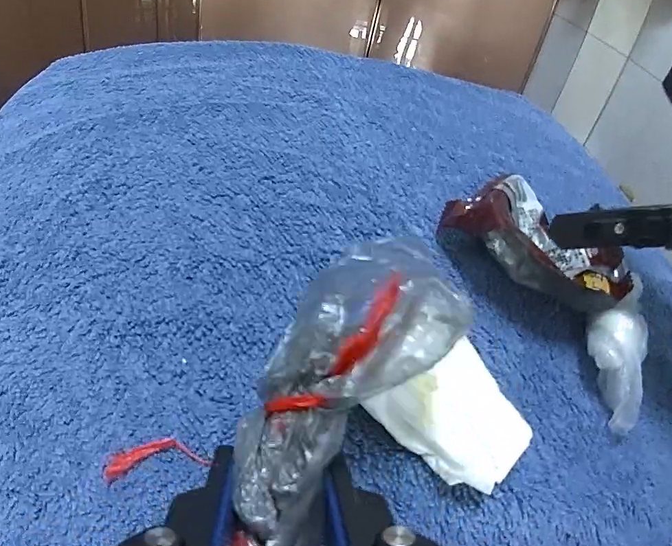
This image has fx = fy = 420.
Next: point (99, 522) or point (25, 123), which is closer to the camera? Reply in plain English.
Of point (99, 522) and point (25, 123), the lower depth value goes to point (99, 522).

Next: point (556, 325) or point (162, 30), which is closer to the camera? Reply in plain English.
Of point (556, 325) and point (162, 30), the lower depth value goes to point (556, 325).

Next: point (22, 375) or point (446, 269), which is closer to the camera? Reply in plain English.
Of point (22, 375) and point (446, 269), the lower depth value goes to point (22, 375).

How far does point (354, 16) lie from the point of view of this shot? Reply in plain English.
The range from the camera to point (354, 16) is 95.4 centimetres.

In the actual world, point (354, 16) is how far from point (22, 375)? Reply in plain English.
Measured in 3D, the distance from point (354, 16) to point (22, 375) is 110.6 centimetres.

Please determine how far apart point (556, 325) and point (99, 522) are. Reply in plain English.
distance from point (556, 325) to point (99, 522) is roughly 22.5 centimetres

